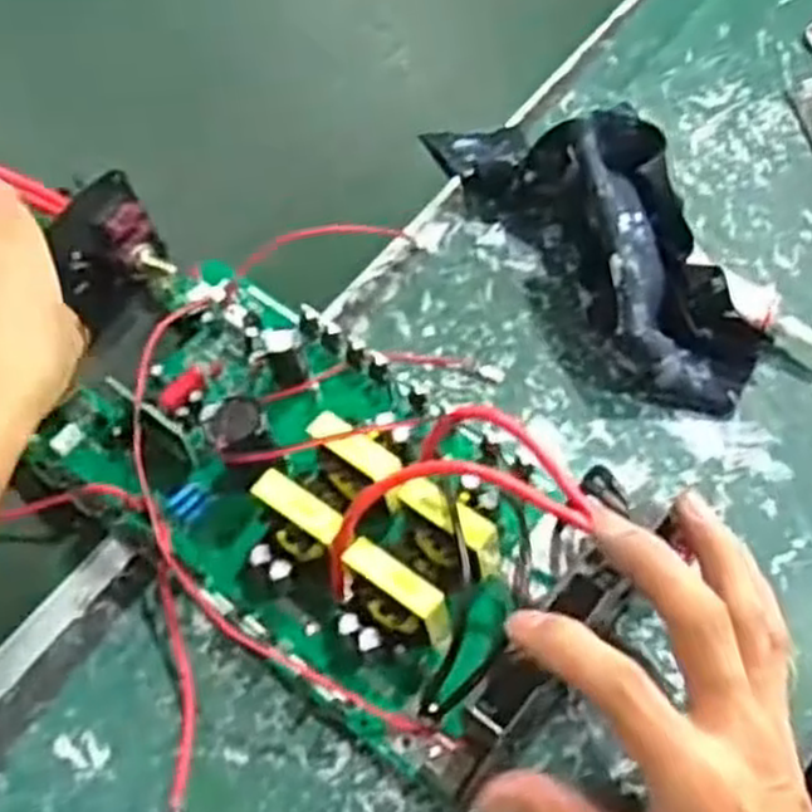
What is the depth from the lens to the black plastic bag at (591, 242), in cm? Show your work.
Edge pixels: (420, 137), (731, 414)
Real size parallel to the image plane ≈ 20.2 cm
Size in the image = sqrt((731 - 420)^2 + (414 - 137)^2) = 416 px
Focal length ≈ 970 px
Depth = focal length * real size / size in the image = 970 * 20.2 / 416 = 47.1 cm
